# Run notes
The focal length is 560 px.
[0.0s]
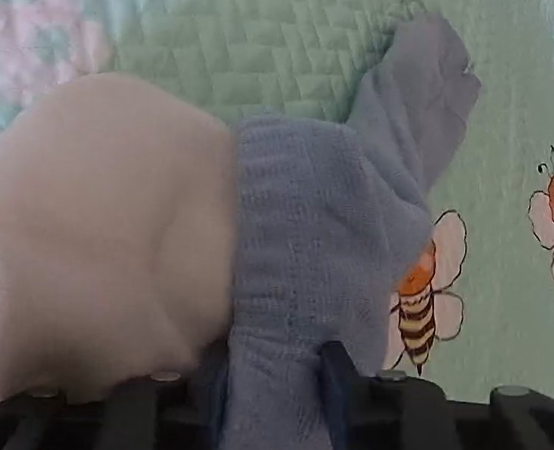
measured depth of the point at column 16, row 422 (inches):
3.2
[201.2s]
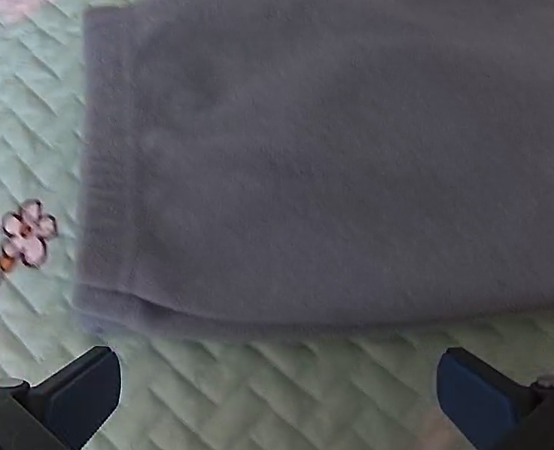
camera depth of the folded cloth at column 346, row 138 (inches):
8.9
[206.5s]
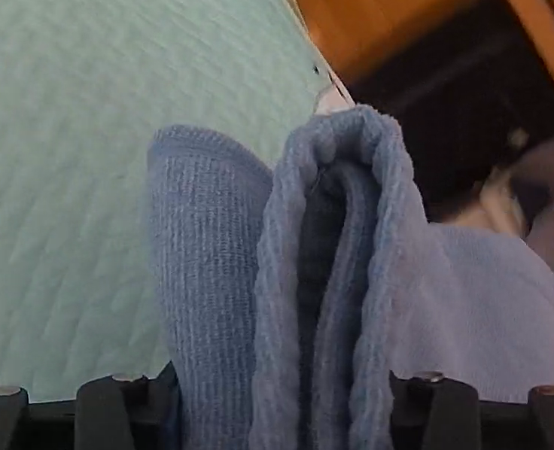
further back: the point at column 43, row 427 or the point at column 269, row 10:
point at column 269, row 10
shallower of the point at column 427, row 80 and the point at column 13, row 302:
point at column 13, row 302
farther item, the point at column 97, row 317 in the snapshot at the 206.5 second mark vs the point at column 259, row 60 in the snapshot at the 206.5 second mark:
point at column 259, row 60 in the snapshot at the 206.5 second mark
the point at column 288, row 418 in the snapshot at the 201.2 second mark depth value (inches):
9.1
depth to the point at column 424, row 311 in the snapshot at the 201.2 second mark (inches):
8.4
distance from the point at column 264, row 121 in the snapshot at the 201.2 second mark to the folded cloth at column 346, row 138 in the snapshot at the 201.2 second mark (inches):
1.3
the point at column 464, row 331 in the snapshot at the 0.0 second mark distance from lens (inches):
15.3
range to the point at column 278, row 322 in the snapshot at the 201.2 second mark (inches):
8.2
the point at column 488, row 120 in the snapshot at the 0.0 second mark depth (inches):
18.9
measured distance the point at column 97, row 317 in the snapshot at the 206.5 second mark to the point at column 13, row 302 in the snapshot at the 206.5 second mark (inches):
1.8
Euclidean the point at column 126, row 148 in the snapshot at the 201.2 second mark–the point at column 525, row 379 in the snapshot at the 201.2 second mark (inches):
8.0
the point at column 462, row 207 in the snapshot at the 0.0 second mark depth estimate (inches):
16.3
